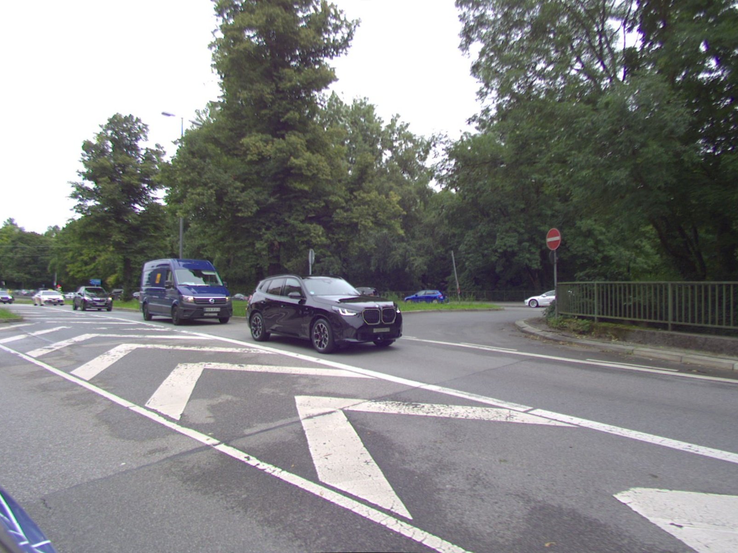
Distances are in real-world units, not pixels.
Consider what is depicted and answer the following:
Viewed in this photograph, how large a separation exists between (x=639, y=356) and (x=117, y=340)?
13.0 metres

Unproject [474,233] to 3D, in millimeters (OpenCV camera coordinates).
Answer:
(10184, -3997, 44380)

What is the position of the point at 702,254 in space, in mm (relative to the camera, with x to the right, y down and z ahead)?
(12629, -804, 17434)

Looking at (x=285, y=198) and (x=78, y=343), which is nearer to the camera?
(x=78, y=343)

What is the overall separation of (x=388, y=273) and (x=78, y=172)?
101 feet

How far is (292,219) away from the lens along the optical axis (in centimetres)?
2257

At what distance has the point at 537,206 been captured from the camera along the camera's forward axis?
153 feet

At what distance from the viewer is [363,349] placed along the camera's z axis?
1024 cm

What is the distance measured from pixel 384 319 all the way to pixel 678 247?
37.7ft

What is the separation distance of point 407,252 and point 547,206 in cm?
1546

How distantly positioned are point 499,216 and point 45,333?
40.8 meters

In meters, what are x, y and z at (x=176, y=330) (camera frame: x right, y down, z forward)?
(-6.61, 1.81, 15.85)

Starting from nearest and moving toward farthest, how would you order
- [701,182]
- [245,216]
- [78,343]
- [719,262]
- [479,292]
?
1. [78,343]
2. [701,182]
3. [719,262]
4. [245,216]
5. [479,292]

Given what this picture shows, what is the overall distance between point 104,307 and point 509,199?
33.3 meters

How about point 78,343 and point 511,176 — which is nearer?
point 78,343

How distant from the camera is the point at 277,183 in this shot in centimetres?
2258

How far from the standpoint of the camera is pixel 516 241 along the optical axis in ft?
134

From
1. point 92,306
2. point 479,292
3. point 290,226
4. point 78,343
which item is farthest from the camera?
point 479,292

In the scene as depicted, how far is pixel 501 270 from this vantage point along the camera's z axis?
4357 cm

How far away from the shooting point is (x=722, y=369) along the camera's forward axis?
305 inches

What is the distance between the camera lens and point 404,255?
1987 inches

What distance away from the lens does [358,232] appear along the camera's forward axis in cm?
2252

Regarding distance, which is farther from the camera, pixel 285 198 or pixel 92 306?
pixel 92 306
